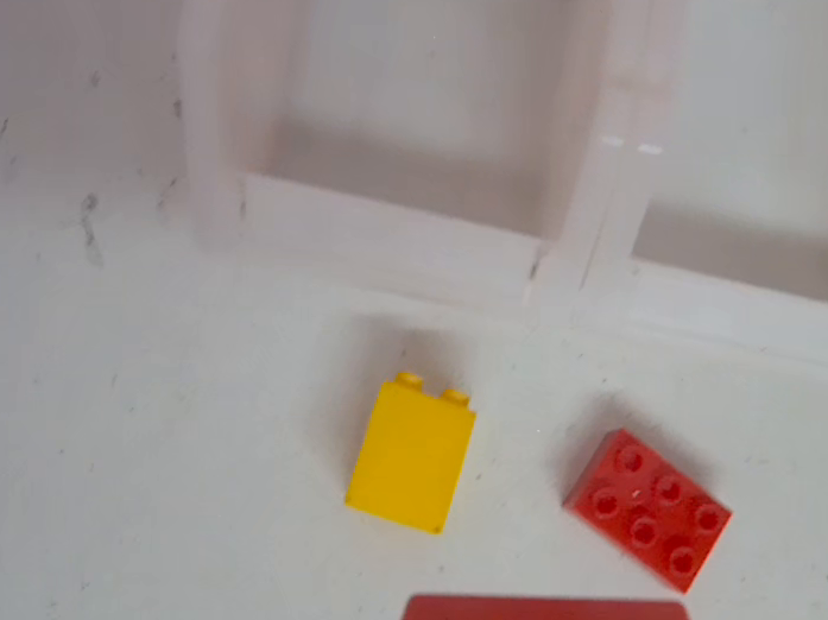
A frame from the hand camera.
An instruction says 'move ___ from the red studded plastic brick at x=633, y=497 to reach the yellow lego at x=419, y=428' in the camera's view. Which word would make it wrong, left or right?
Right.

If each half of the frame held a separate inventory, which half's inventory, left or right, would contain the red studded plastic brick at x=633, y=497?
Right.

